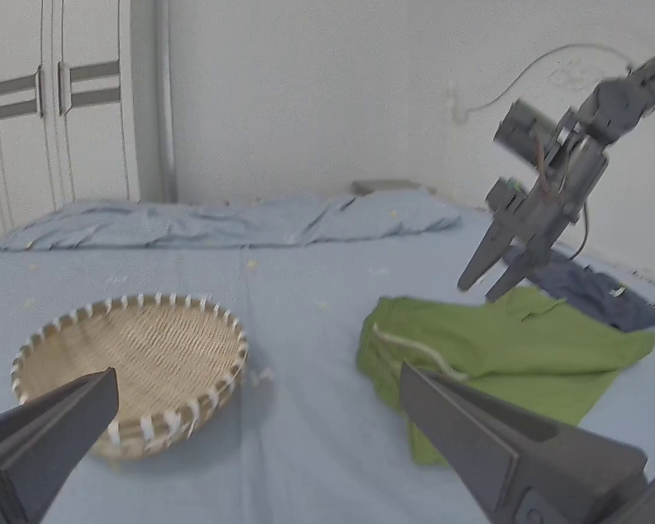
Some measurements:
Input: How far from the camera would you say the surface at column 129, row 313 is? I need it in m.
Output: 0.414
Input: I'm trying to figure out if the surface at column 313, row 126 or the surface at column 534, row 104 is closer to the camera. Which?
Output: surface at column 534, row 104
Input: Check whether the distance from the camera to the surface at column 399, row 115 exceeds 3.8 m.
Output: no
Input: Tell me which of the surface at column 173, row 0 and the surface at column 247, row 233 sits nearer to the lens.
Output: surface at column 247, row 233
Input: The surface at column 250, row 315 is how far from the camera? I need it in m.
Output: 0.540
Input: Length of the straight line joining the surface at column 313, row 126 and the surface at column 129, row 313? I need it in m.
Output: 1.668
